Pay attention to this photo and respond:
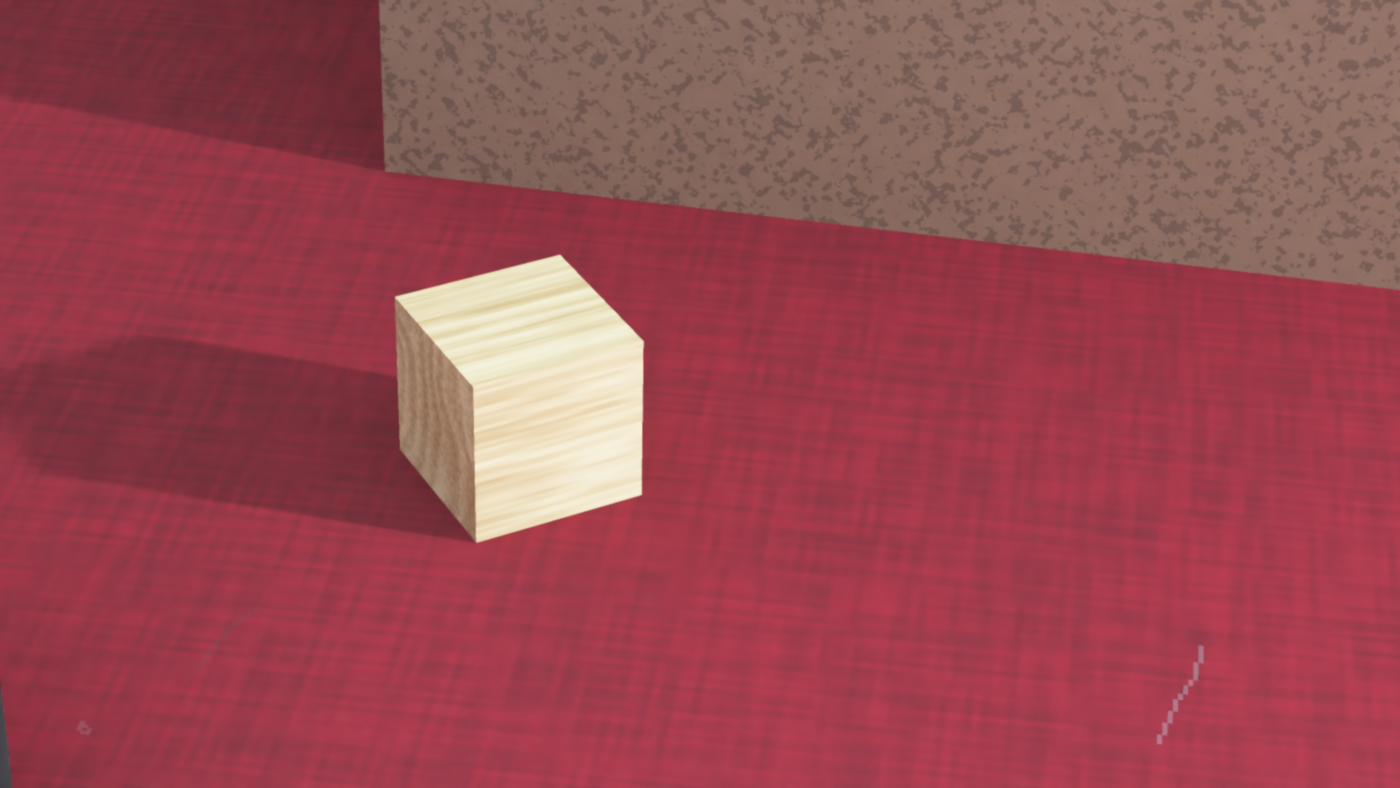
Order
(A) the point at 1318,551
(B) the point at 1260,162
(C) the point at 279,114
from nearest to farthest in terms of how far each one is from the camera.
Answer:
(A) the point at 1318,551, (B) the point at 1260,162, (C) the point at 279,114

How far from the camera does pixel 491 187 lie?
1.811 ft

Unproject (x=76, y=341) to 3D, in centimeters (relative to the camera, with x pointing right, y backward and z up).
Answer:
(-9.5, -51.0, 0.8)

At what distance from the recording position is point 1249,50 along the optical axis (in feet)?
1.69

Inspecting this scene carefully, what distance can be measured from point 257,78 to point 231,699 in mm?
173

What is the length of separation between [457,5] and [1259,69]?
127 millimetres

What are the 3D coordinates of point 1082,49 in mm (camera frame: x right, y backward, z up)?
(59, -519, 53)

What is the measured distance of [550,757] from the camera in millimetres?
430

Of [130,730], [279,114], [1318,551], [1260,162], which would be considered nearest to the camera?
[130,730]

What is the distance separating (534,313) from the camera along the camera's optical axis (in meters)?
0.47

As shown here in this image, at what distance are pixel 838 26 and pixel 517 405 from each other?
100 millimetres

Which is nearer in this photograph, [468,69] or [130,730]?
[130,730]

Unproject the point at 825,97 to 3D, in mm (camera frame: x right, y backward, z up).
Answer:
(20, -532, 47)

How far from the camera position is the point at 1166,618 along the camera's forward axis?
45.7cm

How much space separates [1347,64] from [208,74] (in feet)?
0.65

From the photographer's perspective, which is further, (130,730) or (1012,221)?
(1012,221)

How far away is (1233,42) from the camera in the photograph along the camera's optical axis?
0.51 meters

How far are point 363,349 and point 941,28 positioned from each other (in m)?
0.10

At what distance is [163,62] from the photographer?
1.924 feet

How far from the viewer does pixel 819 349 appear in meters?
0.51

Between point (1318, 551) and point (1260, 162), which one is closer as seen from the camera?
point (1318, 551)

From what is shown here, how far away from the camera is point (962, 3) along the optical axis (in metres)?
0.52

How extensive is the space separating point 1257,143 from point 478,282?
5.05 inches
